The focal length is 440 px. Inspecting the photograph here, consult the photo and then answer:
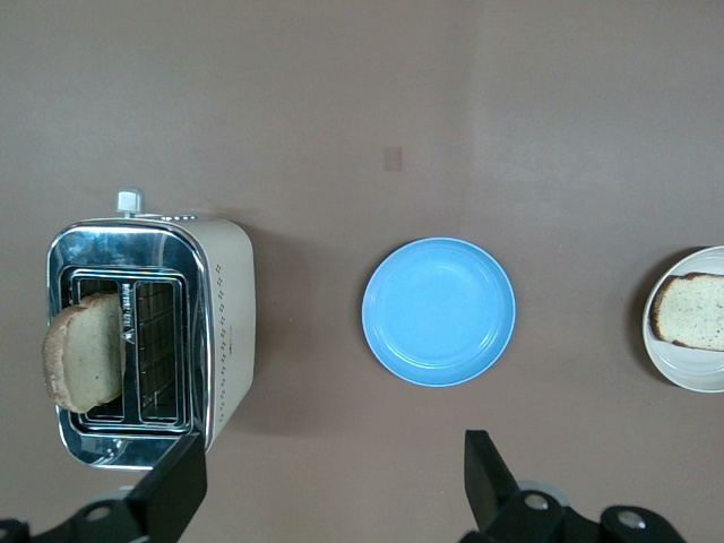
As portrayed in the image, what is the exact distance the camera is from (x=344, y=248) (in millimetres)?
579

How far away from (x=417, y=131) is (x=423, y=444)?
42.7 cm

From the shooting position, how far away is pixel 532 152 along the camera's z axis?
1.835 ft

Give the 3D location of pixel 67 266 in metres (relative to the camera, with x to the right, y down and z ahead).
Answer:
(-0.274, -0.009, 0.399)

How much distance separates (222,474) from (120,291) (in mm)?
355

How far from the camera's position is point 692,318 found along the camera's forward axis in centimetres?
57.1

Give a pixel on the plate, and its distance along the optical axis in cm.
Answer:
(678, 368), 58.8 cm

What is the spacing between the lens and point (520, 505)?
0.340 feet

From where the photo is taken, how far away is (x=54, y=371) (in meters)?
0.37

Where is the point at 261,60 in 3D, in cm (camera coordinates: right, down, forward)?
(-12.9, -26.9, 54.3)

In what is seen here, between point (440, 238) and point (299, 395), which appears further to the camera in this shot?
point (299, 395)

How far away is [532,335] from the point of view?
596mm

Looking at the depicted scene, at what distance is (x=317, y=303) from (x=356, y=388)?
0.431 ft

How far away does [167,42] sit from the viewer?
54.0cm

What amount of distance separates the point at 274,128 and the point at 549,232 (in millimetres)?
381

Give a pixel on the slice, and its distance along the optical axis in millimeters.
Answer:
[691,311], 570 millimeters

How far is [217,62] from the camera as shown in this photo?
54.3 cm

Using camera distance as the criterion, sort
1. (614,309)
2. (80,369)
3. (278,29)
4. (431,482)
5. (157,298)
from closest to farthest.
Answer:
(80,369) < (157,298) < (278,29) < (614,309) < (431,482)
